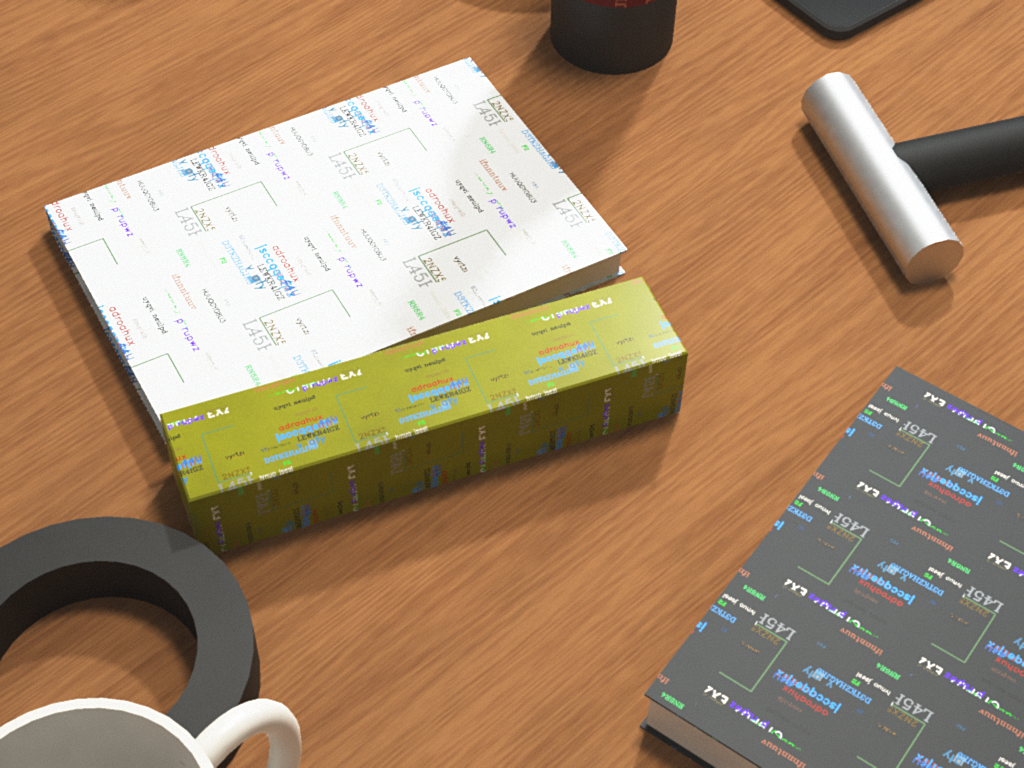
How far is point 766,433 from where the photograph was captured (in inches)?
27.02

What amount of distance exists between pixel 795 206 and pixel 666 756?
0.279 m

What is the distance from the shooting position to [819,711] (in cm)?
58.2

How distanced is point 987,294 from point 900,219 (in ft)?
0.163

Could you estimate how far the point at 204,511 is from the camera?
24.57 inches

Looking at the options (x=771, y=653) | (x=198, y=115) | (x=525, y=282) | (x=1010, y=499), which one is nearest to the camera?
(x=771, y=653)

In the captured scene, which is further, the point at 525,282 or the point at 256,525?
the point at 525,282

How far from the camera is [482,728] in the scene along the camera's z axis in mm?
602

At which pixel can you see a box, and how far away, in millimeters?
(423, 414), 642 millimeters

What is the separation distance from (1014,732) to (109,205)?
0.425 metres

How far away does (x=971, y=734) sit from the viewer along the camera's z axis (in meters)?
0.577

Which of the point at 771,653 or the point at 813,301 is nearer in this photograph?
the point at 771,653

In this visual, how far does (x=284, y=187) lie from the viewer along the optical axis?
74.9 cm

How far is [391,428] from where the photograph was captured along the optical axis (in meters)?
0.638

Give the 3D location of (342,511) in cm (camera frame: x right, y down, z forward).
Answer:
(-6.4, 4.8, 65.6)

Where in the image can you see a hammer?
(908, 172)

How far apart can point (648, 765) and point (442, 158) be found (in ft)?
0.971

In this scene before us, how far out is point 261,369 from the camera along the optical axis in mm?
684

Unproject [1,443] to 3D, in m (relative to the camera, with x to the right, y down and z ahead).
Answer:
(-0.201, 0.023, 0.678)
